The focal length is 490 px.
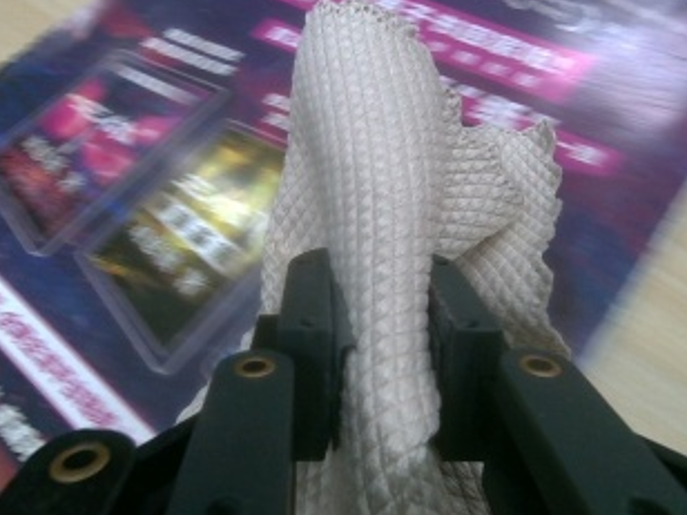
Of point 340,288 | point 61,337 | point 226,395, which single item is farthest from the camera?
point 61,337

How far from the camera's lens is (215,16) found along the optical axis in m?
0.16

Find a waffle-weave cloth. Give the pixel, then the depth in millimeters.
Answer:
[386,179], 82 millimeters

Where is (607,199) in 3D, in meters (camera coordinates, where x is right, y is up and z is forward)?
(0.068, 0.015, 0.128)

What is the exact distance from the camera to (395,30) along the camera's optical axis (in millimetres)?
94

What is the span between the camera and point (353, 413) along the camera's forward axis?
0.232 feet

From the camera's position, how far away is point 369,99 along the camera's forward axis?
8.6 cm

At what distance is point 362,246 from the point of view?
0.262 feet

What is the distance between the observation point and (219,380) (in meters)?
0.06

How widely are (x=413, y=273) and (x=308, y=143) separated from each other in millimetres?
34

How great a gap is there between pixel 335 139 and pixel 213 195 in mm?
53

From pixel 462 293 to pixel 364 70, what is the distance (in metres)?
0.04

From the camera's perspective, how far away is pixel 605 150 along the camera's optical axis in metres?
0.13

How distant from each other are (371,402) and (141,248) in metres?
0.08

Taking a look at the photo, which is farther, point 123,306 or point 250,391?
point 123,306

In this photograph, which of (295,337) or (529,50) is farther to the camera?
(529,50)

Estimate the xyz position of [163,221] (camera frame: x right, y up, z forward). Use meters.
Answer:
(-0.047, 0.009, 0.124)

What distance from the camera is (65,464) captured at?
2.09 inches
